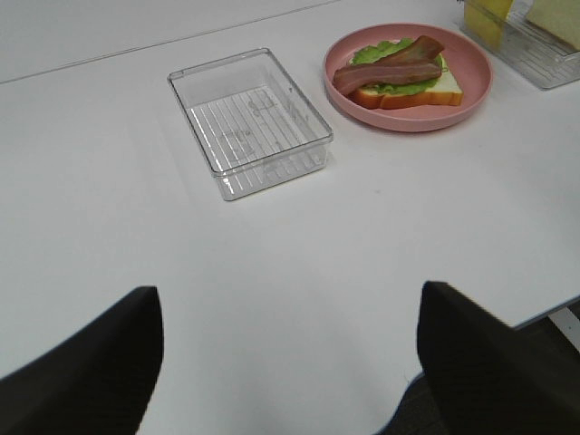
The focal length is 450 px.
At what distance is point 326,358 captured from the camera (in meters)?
0.36

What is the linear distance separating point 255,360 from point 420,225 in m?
0.21

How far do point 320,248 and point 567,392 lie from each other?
36.3 centimetres

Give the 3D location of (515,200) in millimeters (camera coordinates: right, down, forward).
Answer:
(232, 3, 461)

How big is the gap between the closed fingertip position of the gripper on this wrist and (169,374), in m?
0.28

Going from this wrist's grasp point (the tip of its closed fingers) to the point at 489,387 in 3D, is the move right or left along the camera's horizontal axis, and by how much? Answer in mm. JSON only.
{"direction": "right", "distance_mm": 38}

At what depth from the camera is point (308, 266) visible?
418 mm

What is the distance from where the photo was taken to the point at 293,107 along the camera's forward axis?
1.784ft

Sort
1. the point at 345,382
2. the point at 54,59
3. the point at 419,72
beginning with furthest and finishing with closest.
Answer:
1. the point at 54,59
2. the point at 419,72
3. the point at 345,382

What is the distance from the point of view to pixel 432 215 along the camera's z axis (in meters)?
0.45

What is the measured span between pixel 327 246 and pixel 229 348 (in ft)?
0.43

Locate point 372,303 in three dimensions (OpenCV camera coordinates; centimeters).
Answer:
(7.4, 9.2, 39.1)

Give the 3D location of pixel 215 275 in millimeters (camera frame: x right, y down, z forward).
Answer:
(-68, 73, 415)

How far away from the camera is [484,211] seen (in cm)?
45.3

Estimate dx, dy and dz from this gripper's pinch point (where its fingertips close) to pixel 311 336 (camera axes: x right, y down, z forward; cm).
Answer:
(1.9, 8.4, 25.3)

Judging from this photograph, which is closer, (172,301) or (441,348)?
(441,348)

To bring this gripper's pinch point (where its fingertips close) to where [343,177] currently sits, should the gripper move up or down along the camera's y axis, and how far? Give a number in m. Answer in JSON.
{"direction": "up", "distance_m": 0.054}

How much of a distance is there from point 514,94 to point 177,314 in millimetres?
485

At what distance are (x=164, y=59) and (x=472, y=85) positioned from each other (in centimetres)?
42.5

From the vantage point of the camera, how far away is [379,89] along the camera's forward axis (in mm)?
550

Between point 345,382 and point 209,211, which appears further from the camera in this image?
point 209,211

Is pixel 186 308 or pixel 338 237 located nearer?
pixel 186 308

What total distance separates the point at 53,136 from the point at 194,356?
347 millimetres

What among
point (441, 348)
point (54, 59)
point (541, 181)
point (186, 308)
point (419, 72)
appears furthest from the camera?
point (54, 59)

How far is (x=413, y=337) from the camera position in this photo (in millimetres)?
370

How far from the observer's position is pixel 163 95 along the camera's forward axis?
59.7 centimetres

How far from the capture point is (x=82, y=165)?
0.52 metres
